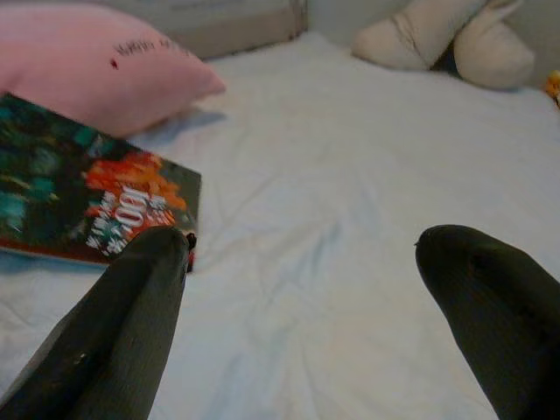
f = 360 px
**Please tell me the depth of the point at 51,127 as seen from the camera. (in mm)**
346 millimeters

**The point at 357,192 to the point at 153,130, how far? (in mm)**
311 millimeters

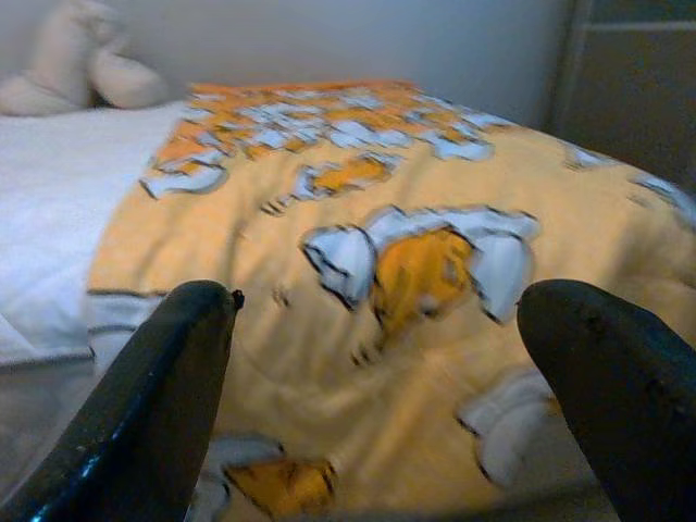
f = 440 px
**Please tell me the depth of the point at 293,161 as seen from the camera. (in mm)**
756 millimeters

**The point at 487,177 to the point at 601,297, how far? (in mm)**
628 millimeters

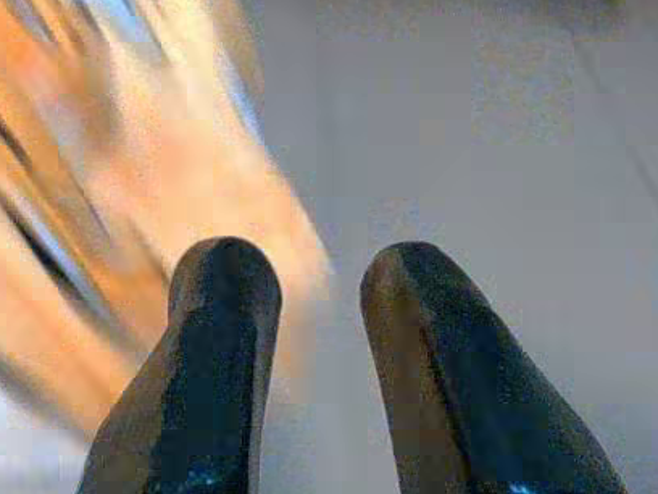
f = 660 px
**Please tell me the depth of the point at 508,364 as seen from the camera. (in mm)**
72 millimeters

**The point at 508,364 to the point at 100,160, how far? (in mm)**
252 millimeters

